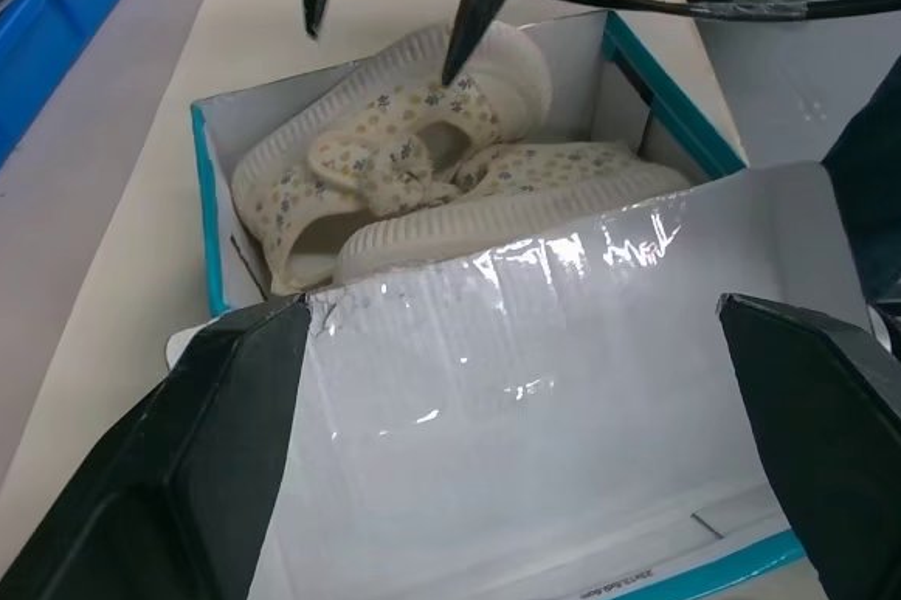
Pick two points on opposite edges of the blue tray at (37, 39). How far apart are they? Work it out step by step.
True size ≈ 5.8 cm
Edges: (1, 14), (72, 64)
Apparent size = √((72 − 1)² + (64 − 14)²) = 87 px
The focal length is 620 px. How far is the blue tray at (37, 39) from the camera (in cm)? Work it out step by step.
Distance = focal length × true size ÷ apparent size = 620 × 5.8 ÷ 87 = 41.3 cm
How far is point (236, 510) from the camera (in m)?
0.070
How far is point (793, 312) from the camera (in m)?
0.085
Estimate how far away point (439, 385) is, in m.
0.231
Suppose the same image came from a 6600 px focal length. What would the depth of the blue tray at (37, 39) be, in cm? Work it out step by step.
Distance = focal length × true size ÷ apparent size = 6600 × 5.8 ÷ 87 = 440.0 cm
